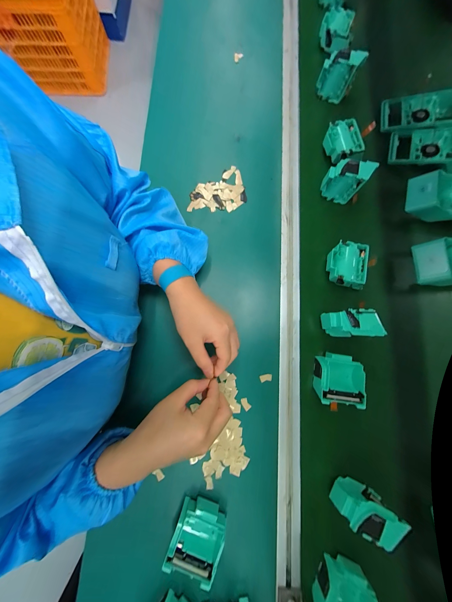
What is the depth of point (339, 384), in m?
0.36
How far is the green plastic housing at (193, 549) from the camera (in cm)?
32.5
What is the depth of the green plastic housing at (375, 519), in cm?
32.6
